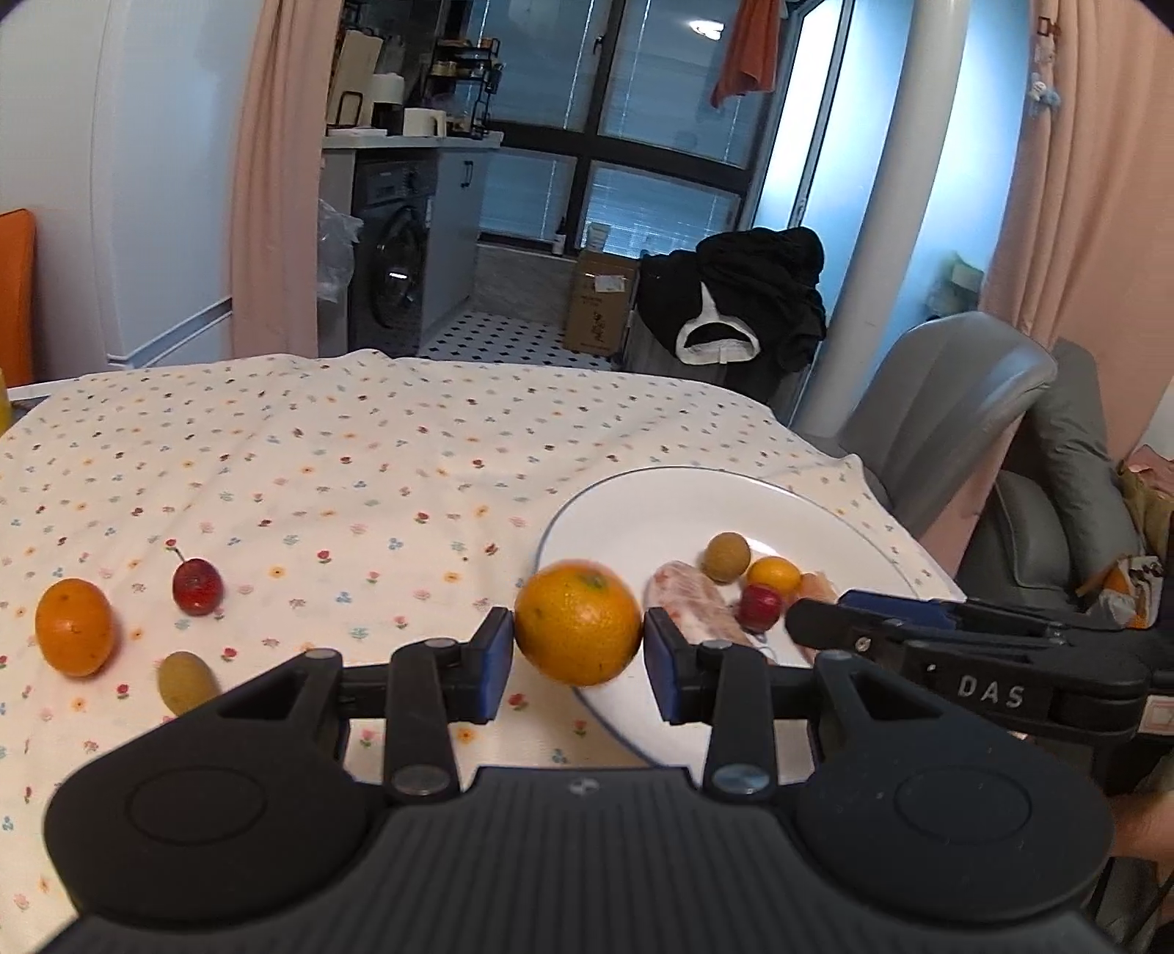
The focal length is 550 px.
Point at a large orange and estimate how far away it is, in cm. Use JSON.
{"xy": [577, 617], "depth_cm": 14.1}
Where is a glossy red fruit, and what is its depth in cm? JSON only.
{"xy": [197, 588], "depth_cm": 19.8}
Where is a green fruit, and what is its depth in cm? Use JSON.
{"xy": [185, 677], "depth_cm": 15.9}
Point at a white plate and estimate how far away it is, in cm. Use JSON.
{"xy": [633, 521], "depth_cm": 28.5}
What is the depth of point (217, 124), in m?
0.66
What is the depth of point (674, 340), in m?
1.12
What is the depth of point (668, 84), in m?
2.05
